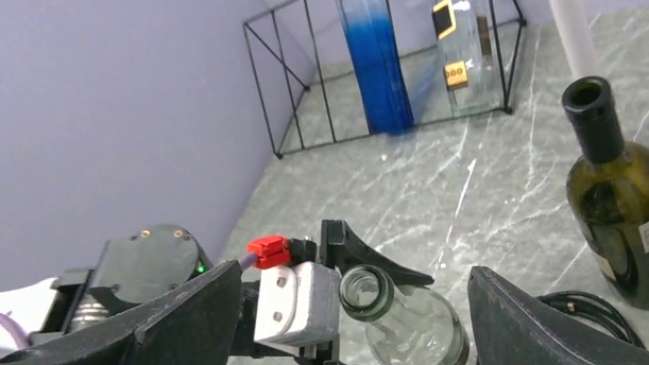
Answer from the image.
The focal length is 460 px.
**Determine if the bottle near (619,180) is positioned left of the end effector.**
No

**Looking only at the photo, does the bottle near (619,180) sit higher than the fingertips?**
Yes

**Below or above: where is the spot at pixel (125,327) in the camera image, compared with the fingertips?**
Below

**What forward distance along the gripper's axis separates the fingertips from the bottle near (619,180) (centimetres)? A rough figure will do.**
About 15 cm

